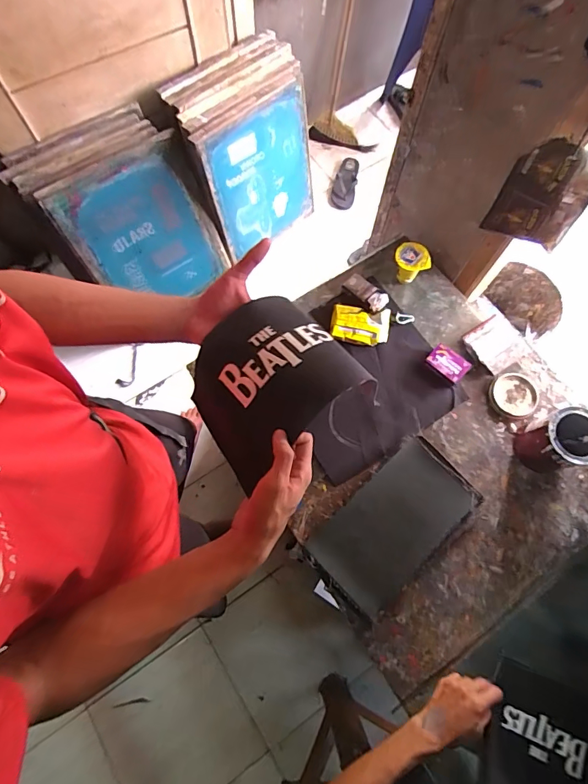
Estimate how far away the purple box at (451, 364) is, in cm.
96.5
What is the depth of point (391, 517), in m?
0.839
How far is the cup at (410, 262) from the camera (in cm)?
101.5
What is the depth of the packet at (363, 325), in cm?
99.1
